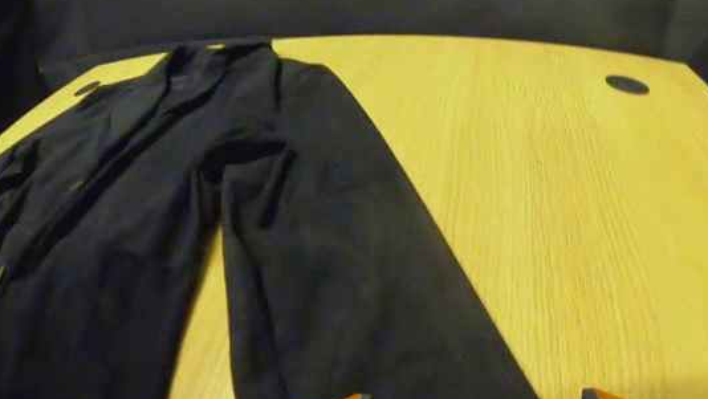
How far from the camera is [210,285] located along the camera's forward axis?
26.7 centimetres

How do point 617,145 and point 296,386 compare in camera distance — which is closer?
point 296,386

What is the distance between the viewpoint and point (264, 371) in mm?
205

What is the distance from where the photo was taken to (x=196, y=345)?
229mm

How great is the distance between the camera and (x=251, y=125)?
405 millimetres

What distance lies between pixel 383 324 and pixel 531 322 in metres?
0.078

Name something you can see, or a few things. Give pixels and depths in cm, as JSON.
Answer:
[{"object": "tabletop", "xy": [664, 267], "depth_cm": 21.9}]

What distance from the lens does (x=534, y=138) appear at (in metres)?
0.362

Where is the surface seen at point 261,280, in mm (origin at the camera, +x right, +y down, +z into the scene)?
(-57, 52, 255)

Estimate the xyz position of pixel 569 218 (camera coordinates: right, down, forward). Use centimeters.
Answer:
(14.5, 1.2, 27.0)

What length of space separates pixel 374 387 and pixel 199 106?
41.3cm

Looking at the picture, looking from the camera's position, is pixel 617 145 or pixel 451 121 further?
pixel 451 121

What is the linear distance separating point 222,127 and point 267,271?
0.217 metres

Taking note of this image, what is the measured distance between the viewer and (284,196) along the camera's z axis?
0.318 m

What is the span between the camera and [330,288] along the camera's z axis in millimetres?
245

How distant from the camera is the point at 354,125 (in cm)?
38.6

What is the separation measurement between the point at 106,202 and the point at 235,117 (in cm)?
15.9

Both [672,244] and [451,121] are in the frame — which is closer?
[672,244]
